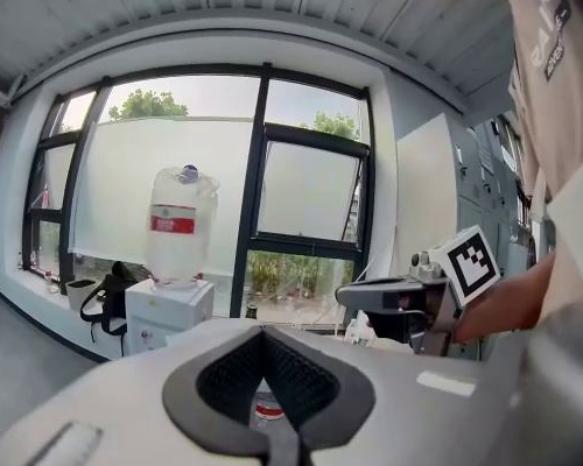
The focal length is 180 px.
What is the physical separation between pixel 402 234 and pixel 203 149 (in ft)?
4.989

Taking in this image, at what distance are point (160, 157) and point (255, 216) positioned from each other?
3.026 ft

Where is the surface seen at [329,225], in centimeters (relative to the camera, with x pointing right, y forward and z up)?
(31.4, 146.3, 6.4)

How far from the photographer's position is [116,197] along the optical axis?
1.018m

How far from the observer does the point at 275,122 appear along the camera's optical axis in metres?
1.254

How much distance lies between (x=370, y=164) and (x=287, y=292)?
49.15 inches

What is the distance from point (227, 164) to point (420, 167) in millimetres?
1284

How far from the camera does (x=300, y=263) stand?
4.416 ft

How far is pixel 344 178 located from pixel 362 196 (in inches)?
8.50

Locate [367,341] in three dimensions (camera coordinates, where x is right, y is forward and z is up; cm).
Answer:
(55.1, 107.3, -74.4)

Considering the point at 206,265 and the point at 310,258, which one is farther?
the point at 310,258

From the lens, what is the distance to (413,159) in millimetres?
992

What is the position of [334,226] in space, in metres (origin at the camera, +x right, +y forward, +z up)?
(0.356, 1.473, 0.055)

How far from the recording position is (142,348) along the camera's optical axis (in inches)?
18.82

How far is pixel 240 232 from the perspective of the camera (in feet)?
3.737

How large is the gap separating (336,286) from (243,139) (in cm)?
139.6

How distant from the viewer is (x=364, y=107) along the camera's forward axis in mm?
1454

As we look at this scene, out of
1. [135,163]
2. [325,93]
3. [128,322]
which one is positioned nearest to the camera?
[128,322]

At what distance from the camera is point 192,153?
1168 mm

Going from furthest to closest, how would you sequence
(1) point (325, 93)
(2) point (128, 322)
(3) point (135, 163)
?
1. (1) point (325, 93)
2. (3) point (135, 163)
3. (2) point (128, 322)

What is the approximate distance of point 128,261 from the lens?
103.7 centimetres

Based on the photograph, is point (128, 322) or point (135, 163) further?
point (135, 163)

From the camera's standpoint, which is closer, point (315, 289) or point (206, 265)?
point (206, 265)
